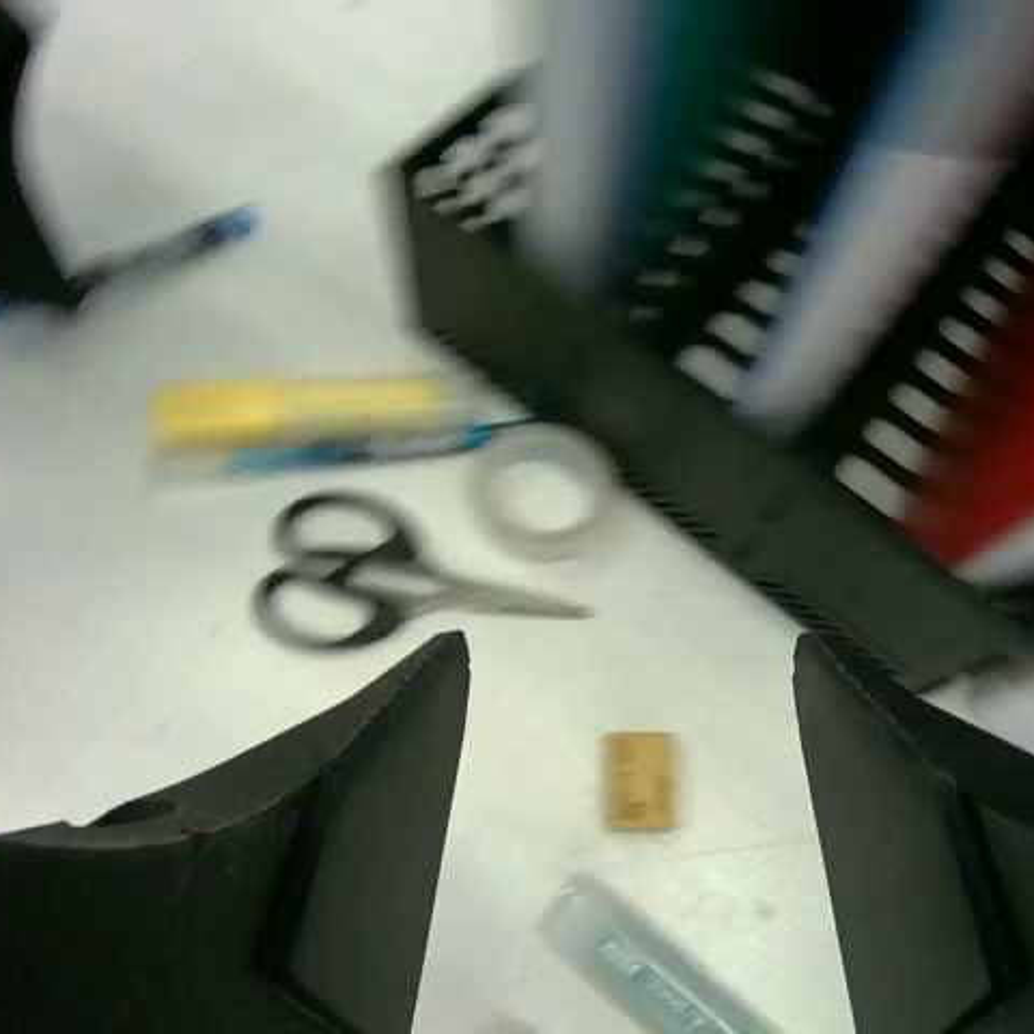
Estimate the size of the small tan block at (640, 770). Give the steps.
Real size ≈ 3.3 cm
Endpoints: (640, 733), (640, 832)
Size in the image = 832 − 733 = 99 px
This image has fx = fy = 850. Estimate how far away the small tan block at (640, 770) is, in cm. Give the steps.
Distance from the camera = focal length × real size ÷ size in the image = 850 × 3.3 ÷ 99 = 28.3 cm
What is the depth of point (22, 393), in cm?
30.1
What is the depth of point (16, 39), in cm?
21.9
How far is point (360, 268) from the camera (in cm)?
35.1
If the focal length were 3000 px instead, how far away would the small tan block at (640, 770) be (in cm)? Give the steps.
Distance from the camera = focal length × real size ÷ size in the image = 3000 × 3.3 ÷ 99 = 100.0 cm
